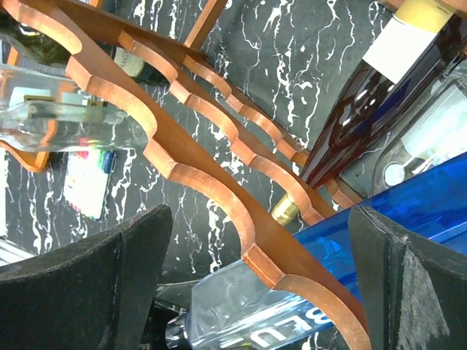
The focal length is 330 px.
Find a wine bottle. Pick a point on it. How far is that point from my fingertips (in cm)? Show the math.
Where the fingertips would meet: at (260, 211), depth ≈ 14.9 cm
Wine bottle: at (388, 81), depth ≈ 31.3 cm
Ahead = object depth - fingertip depth = 31.3 - 14.9 = 16.4 cm
Right of the fingertips ≈ 11.5 cm
Down from the fingertips ≈ -10.6 cm
Straight-line distance = √(ahead² + right² + down²) = √(16.4² + 11.5² + (-10.6)²) = 22.7 cm
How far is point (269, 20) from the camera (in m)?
0.447
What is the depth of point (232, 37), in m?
0.472
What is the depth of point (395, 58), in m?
0.307
